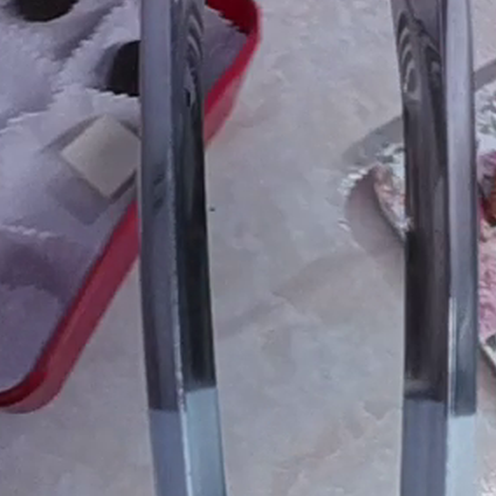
<question>I'm curious how wide the white block located at (x=105, y=152) is.
a: 104 millimeters
b: 26 millimeters
c: 52 millimeters</question>
<answer>b</answer>
